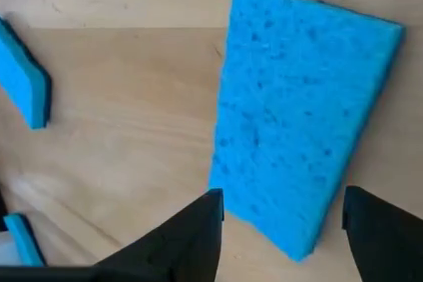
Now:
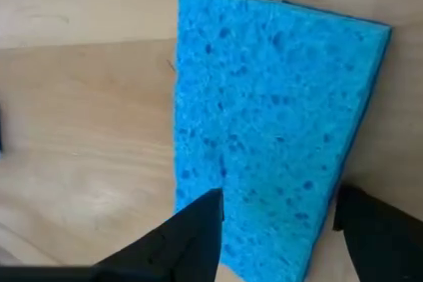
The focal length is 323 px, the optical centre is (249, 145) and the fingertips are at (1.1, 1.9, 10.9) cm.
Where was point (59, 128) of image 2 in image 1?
[110, 100]
